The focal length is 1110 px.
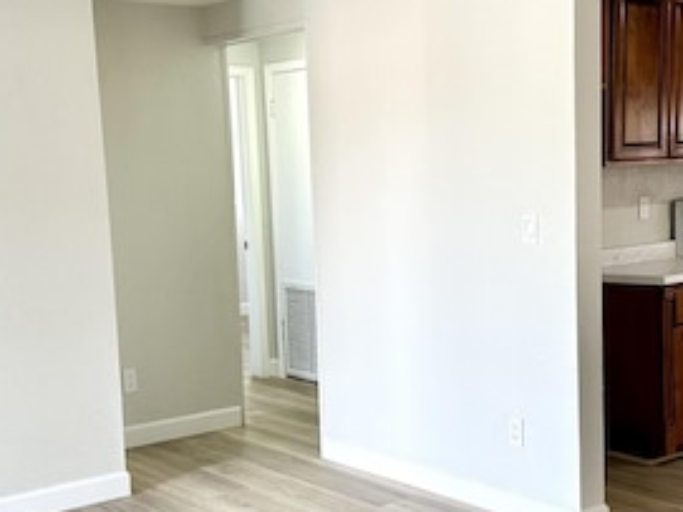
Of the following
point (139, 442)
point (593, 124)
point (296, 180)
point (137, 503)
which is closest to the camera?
point (593, 124)

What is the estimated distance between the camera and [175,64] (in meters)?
6.21

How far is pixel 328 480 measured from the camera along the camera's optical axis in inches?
210

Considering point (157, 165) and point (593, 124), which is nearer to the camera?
point (593, 124)

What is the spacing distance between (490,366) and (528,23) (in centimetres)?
142

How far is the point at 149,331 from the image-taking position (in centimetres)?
614

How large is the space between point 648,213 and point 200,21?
2.72 m

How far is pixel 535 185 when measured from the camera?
14.5 feet

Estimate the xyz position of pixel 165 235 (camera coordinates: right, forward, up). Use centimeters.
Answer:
(-98, 620, 11)

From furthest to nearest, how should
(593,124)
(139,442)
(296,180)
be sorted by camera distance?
(296,180) > (139,442) > (593,124)

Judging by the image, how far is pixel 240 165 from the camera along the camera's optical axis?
26.0 ft

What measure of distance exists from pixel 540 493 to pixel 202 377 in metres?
2.50

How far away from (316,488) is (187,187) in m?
1.96

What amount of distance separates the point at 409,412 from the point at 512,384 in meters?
0.73

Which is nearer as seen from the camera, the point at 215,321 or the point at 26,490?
the point at 26,490

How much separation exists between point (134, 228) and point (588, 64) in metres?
2.83

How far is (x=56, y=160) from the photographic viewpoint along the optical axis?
497cm

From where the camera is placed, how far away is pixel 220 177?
6.41 m

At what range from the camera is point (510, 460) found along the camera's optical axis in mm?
4636

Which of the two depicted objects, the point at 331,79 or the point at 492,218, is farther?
the point at 331,79

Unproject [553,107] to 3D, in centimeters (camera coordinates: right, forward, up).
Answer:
(82, 431, 58)

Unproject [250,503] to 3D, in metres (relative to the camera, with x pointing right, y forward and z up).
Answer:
(-0.41, 5.03, -1.13)

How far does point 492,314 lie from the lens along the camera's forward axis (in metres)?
4.66
